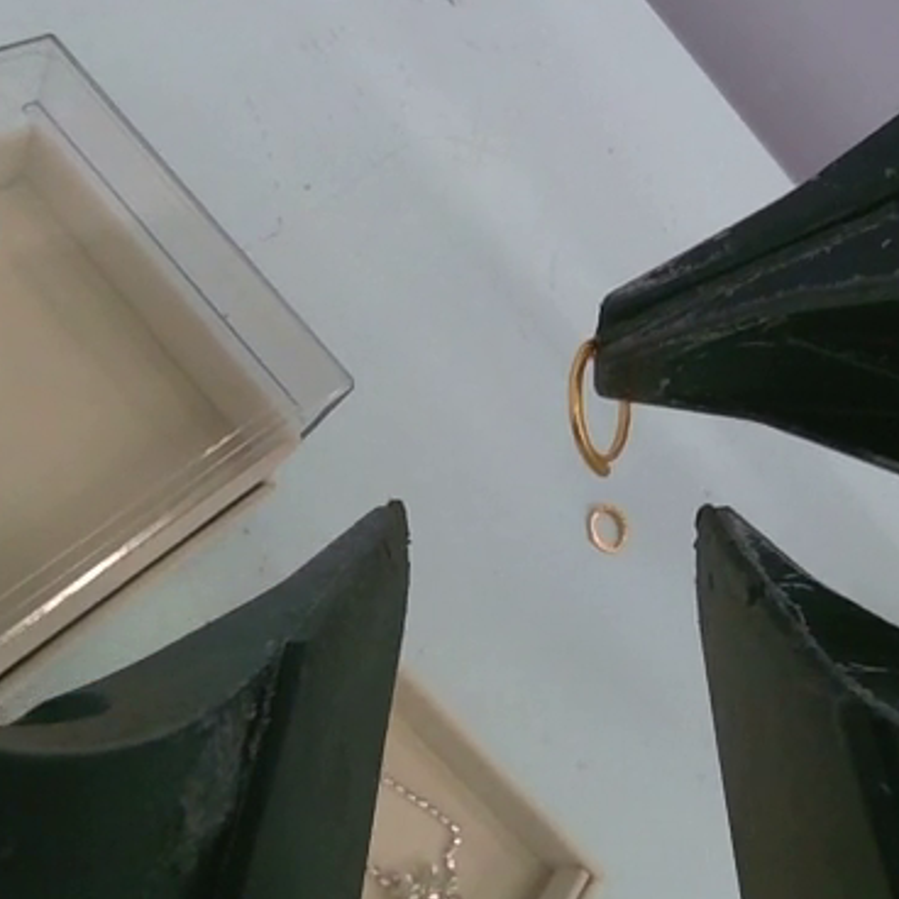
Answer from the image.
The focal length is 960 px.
Input: Which horizontal direction does the beige tray at x=526, y=875 take toward the box at x=37, y=370 in this image, right or left?
Output: left
Input: Picture-wise, does getting the beige tray at x=526, y=875 to the box at x=37, y=370 require moving it down or up?
Output: up
Input: Suppose the gripper extends 10 in forward. Do the fingertips end up short of the point level with the box at x=37, y=370?
Output: no
Input: Is a 1 in forward movement of the gripper going to overshoot the beige tray at x=526, y=875 with the fingertips?
Output: yes
